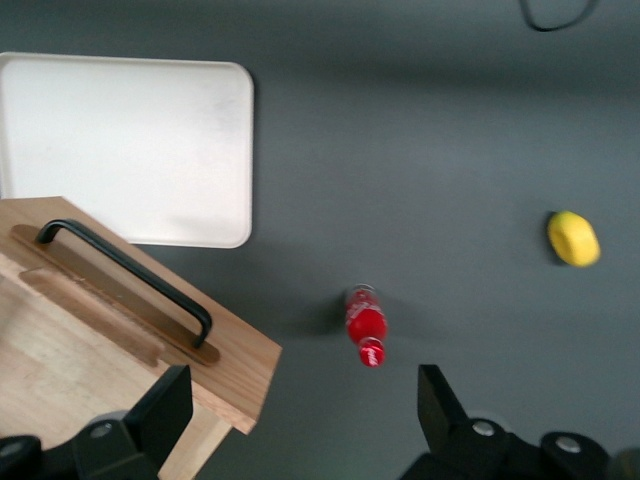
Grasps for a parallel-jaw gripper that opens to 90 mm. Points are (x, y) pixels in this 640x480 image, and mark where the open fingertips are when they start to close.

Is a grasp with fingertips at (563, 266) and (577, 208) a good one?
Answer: Yes

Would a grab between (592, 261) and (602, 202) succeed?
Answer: No

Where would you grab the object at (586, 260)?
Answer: [[544, 245], [596, 230]]

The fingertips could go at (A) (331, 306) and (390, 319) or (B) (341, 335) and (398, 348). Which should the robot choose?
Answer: B

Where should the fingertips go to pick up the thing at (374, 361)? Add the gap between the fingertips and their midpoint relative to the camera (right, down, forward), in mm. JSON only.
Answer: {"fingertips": [[350, 348], [389, 340]], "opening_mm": 48, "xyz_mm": [54, 124, 458]}

